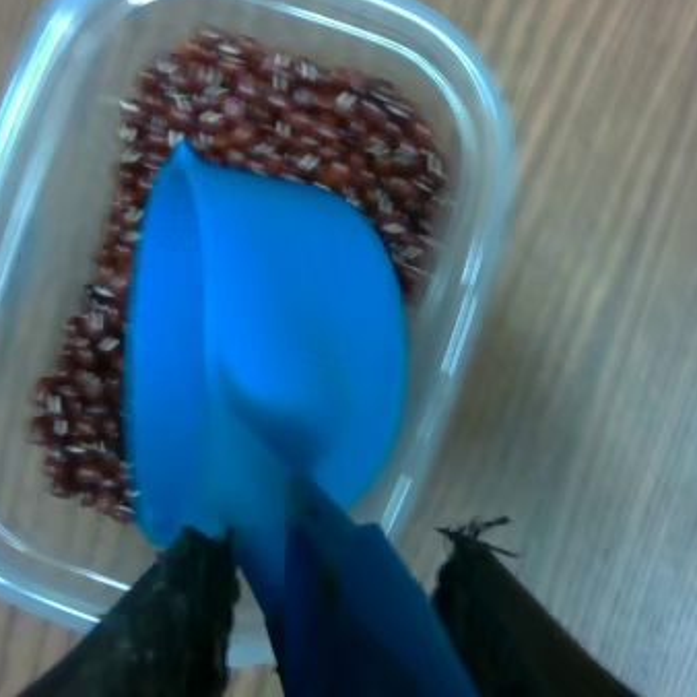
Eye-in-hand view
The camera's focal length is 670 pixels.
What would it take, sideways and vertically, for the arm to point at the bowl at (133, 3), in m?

0.050 m left / 0.075 m up

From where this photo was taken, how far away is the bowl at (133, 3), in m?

0.155 m

